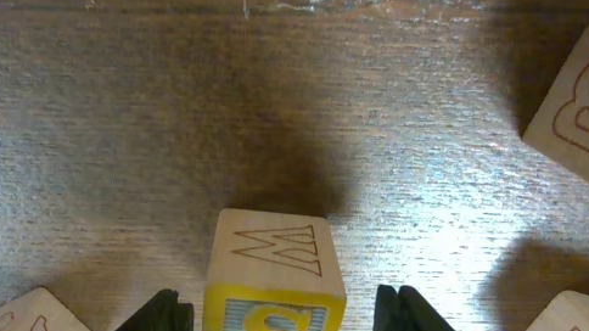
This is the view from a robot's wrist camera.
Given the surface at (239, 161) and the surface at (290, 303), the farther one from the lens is the surface at (239, 161).
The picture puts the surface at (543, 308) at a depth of 5.1 inches.
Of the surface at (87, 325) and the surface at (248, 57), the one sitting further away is the surface at (87, 325).
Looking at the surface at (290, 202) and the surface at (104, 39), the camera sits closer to the surface at (104, 39).
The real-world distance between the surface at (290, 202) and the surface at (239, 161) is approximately 0.7 inches.
